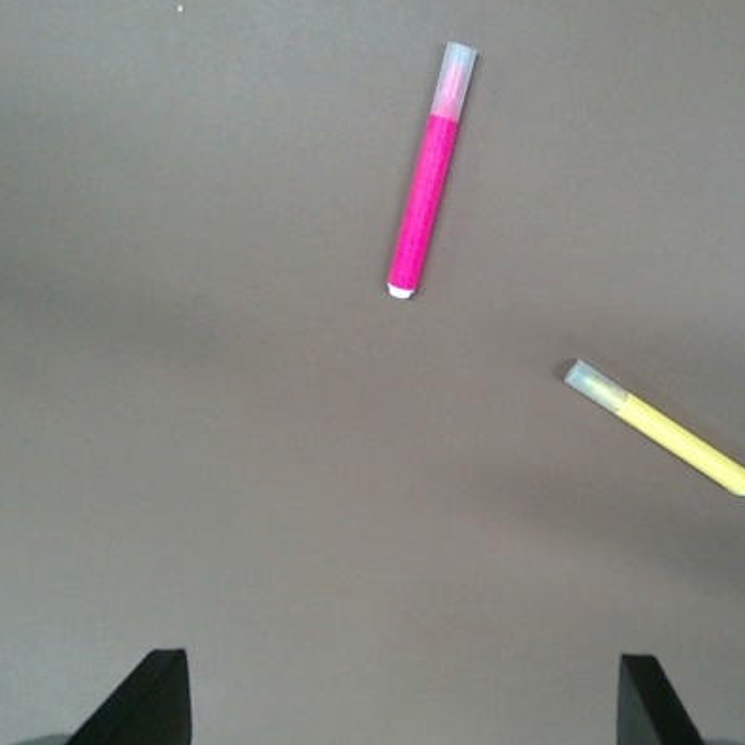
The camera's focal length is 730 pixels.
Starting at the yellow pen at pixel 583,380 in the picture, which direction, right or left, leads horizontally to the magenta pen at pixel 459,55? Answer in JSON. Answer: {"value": "left"}
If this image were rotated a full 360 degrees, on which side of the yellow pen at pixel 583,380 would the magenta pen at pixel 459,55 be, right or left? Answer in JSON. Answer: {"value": "left"}
